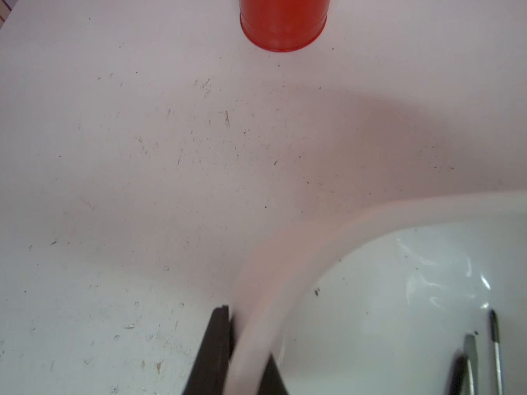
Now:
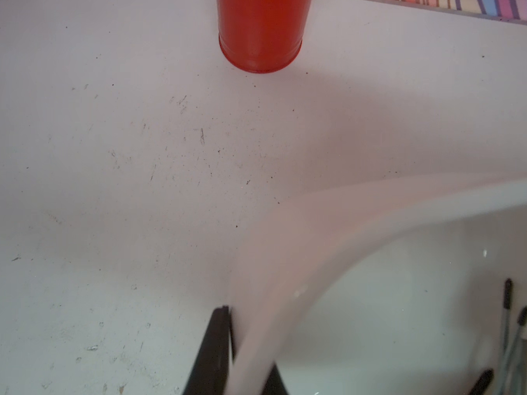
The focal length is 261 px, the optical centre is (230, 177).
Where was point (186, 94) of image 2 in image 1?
[209, 77]
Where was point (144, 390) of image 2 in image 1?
[180, 367]
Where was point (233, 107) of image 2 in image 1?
[257, 88]
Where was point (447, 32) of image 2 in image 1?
out of view
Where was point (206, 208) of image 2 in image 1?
[234, 190]
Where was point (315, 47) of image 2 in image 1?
[340, 21]
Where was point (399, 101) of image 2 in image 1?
[434, 73]
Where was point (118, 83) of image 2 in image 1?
[141, 71]
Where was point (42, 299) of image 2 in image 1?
[79, 281]
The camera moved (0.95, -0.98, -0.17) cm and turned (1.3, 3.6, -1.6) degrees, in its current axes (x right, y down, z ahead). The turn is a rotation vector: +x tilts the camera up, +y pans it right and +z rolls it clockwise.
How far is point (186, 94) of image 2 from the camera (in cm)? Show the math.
In image 1: (209, 77)
Lens distortion: small, but non-square pixels can throw off triangulation
Depth ≈ 27.0 cm
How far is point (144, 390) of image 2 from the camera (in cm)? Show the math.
In image 1: (180, 367)
Lens distortion: small, but non-square pixels can throw off triangulation
Depth ≈ 18.6 cm
